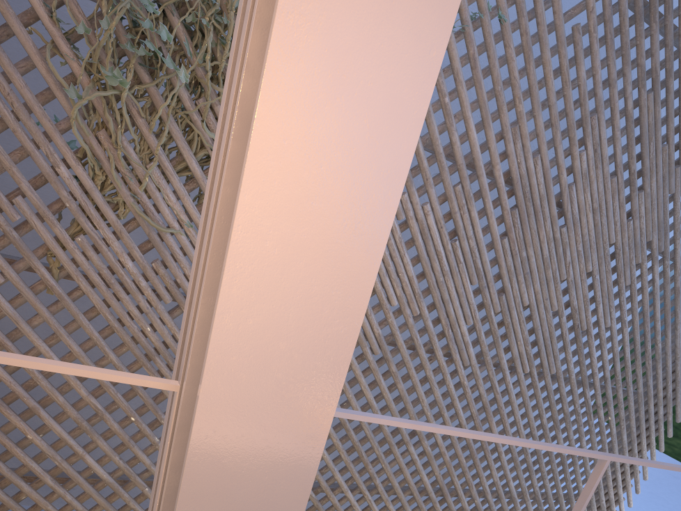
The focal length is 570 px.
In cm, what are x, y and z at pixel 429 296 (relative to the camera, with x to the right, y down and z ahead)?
(61, 27, 411)

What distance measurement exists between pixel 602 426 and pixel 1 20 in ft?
12.1

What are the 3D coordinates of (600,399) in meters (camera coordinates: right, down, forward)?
(1.54, 0.80, 3.34)

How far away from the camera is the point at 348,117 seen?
0.58 metres

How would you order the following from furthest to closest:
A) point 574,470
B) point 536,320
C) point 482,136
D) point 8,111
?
point 482,136 → point 574,470 → point 536,320 → point 8,111

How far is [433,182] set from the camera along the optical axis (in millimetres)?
2606

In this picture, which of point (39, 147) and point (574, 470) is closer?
point (39, 147)

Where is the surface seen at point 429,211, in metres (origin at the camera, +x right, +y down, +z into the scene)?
(0.35, -0.16, 2.54)

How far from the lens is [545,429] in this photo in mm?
3189

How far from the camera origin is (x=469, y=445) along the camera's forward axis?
9.65 ft

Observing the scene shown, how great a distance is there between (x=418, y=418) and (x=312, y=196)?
2.42m

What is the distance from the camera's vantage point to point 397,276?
254cm

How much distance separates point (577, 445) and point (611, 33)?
816cm

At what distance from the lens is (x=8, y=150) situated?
3145mm

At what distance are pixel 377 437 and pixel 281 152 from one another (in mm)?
3852

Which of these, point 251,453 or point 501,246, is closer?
point 251,453

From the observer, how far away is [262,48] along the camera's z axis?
0.62m

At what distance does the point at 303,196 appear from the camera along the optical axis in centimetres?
57

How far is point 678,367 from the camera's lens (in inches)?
143

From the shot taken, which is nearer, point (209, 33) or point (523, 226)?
point (209, 33)

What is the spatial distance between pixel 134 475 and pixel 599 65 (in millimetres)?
2503

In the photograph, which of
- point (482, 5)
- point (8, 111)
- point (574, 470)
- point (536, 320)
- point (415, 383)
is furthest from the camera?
point (574, 470)

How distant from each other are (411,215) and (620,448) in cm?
251
